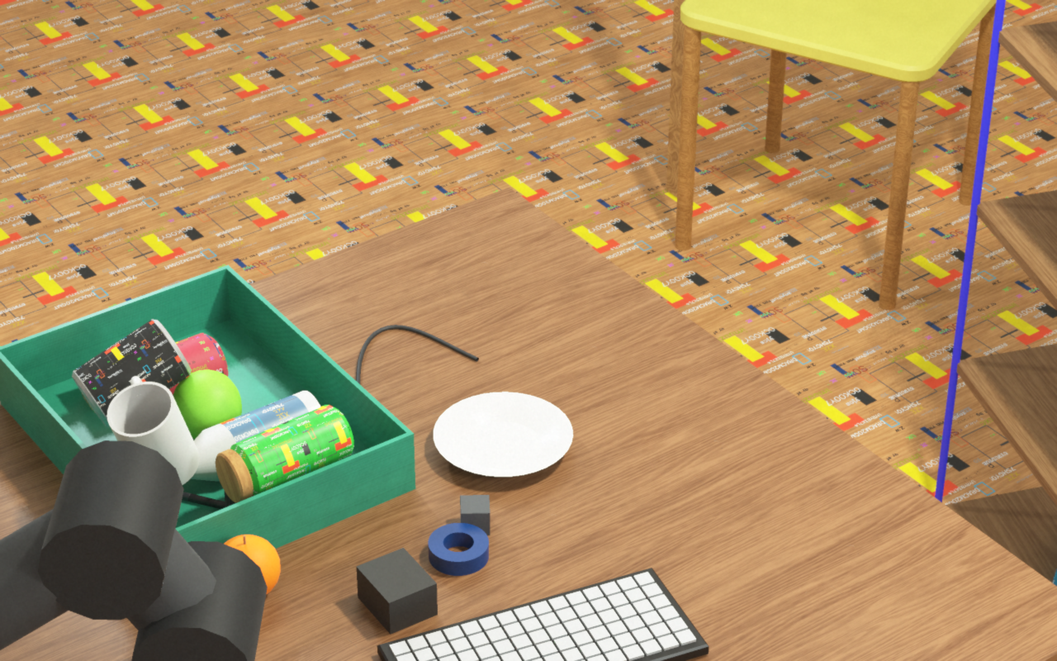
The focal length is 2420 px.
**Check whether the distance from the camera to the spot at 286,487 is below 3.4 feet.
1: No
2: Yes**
1

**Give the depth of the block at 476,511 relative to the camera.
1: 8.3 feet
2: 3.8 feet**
1

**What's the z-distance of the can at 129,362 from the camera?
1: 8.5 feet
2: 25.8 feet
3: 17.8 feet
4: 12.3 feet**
1

